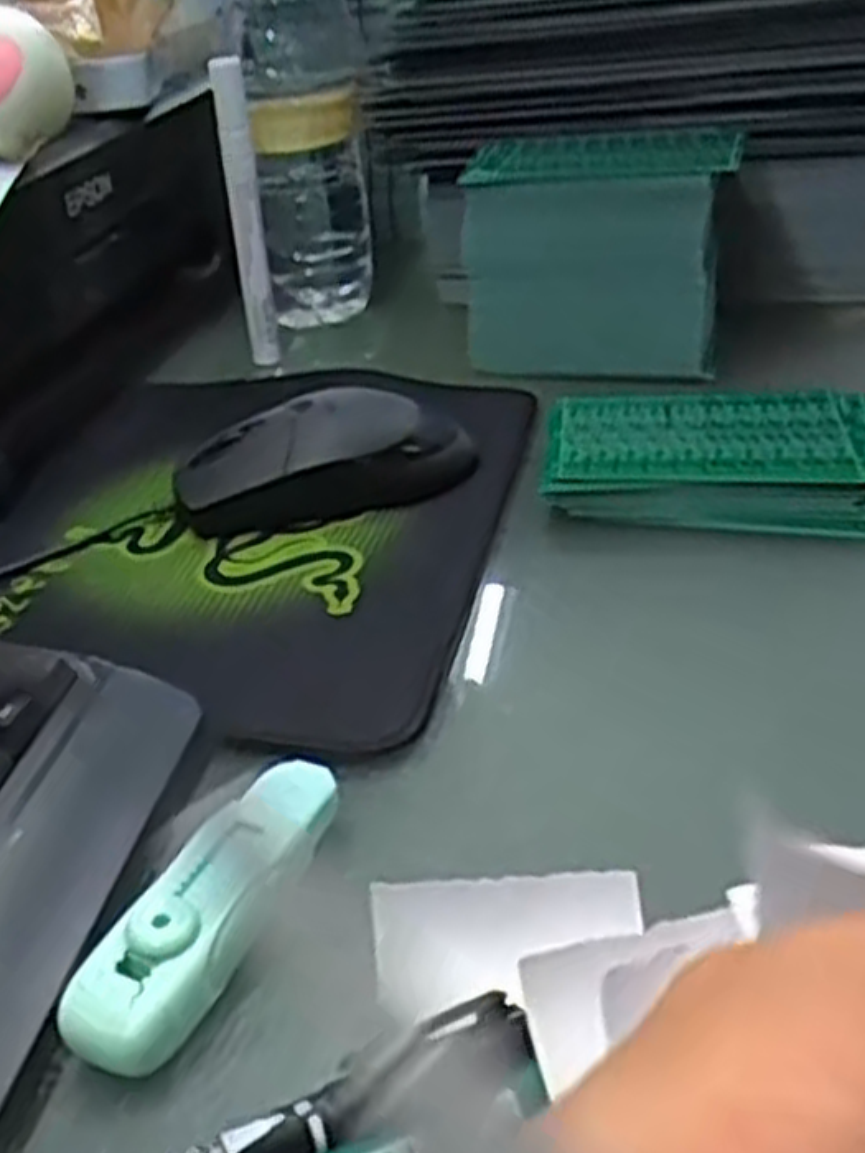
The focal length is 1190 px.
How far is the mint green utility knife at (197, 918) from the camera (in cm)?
26.9
